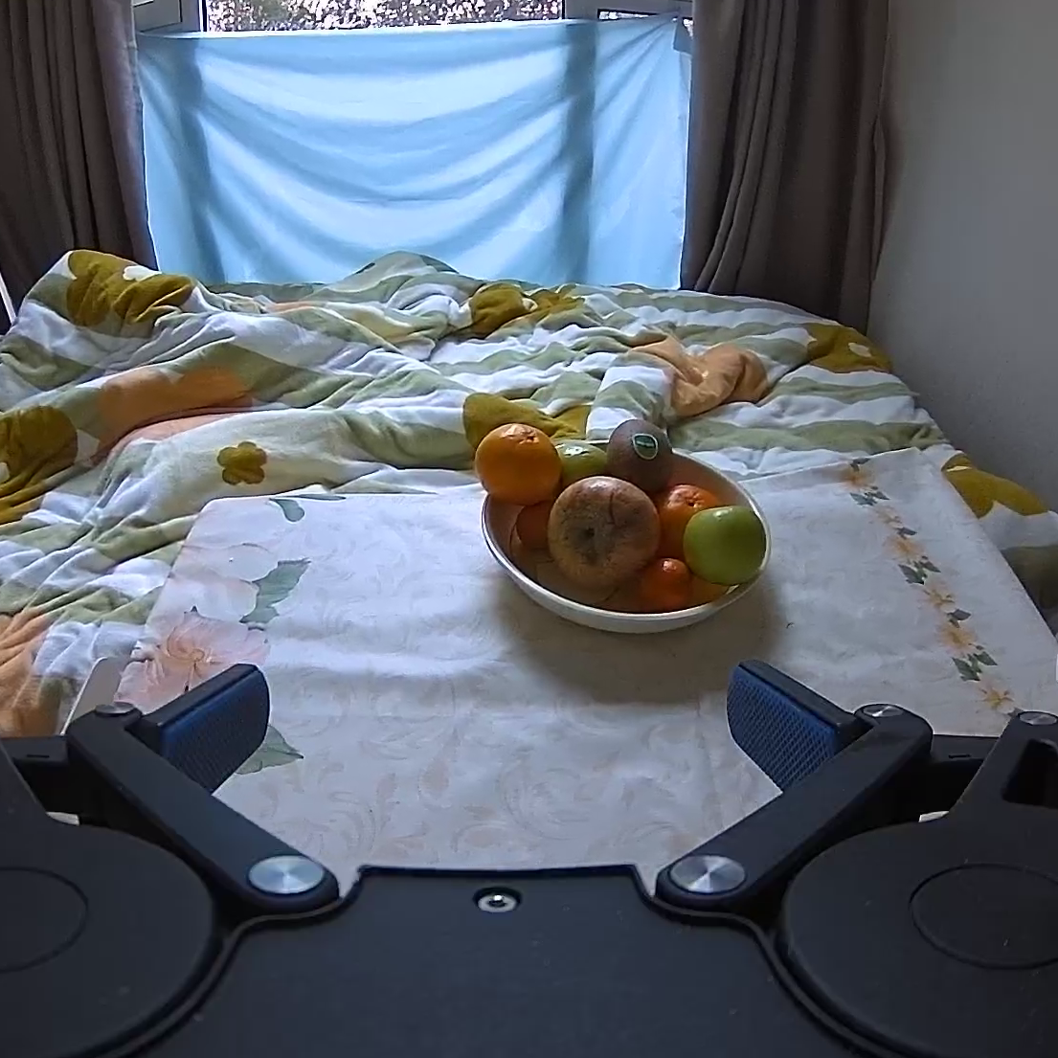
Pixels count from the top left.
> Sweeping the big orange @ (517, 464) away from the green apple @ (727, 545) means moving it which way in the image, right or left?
left
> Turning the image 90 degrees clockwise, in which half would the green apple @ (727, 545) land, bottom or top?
bottom
